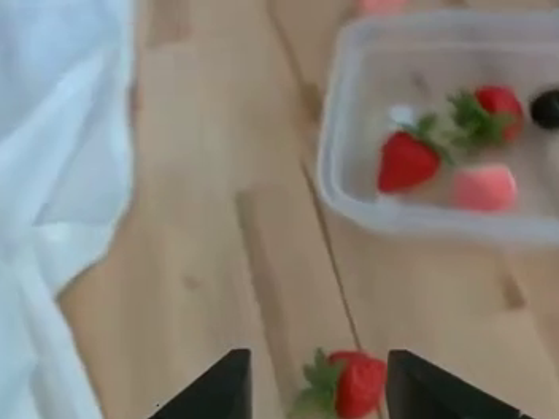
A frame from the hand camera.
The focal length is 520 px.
<question>If the image were flipped so that up becomes down, which side of the dark berry would the strawberry at (351, 383) be on, left or right?</question>
<answer>left</answer>
<question>If horizontal pixel positions are counted from the image's right edge, is the dark berry's value smaller or larger than the gripper's?</question>
<answer>smaller</answer>
